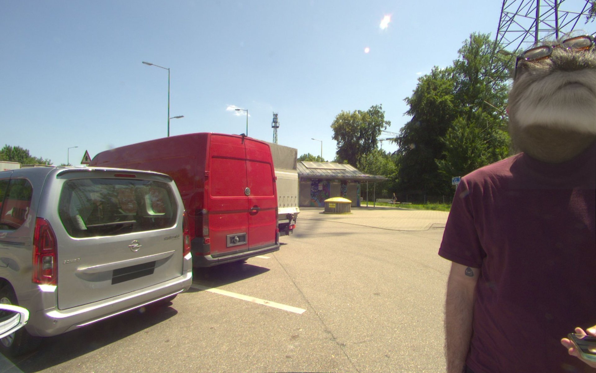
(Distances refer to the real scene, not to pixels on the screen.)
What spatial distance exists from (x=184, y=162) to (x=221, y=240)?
1444 millimetres

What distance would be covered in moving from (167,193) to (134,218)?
62cm

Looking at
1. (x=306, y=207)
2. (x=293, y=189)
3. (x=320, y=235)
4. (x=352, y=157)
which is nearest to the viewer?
(x=293, y=189)

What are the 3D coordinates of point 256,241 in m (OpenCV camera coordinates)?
(-0.78, 0.88, 5.66)

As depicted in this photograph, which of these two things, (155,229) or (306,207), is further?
(306,207)

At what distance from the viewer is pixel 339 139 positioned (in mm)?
64668

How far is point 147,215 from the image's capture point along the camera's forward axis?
3.84 metres

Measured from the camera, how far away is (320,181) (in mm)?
29617

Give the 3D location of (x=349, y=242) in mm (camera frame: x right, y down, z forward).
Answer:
(1618, 1540, 9715)

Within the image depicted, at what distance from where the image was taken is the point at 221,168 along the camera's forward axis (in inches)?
202

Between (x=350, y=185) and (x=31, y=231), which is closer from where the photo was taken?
(x=31, y=231)

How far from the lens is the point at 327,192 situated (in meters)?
29.8

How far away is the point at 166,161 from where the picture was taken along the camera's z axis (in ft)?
18.2

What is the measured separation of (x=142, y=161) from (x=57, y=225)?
3.55 meters

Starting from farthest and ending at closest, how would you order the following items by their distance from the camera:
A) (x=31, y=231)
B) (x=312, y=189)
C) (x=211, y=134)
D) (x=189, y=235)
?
1. (x=312, y=189)
2. (x=211, y=134)
3. (x=189, y=235)
4. (x=31, y=231)

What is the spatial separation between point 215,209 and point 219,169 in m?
0.64

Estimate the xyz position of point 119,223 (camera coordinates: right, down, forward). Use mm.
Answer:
(-1861, 309, 3169)

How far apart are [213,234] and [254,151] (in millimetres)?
1706

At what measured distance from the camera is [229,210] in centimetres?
517

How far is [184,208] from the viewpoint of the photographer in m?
4.09

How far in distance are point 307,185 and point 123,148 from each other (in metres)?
23.1

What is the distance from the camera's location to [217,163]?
507 centimetres

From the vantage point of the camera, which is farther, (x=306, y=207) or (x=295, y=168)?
(x=306, y=207)
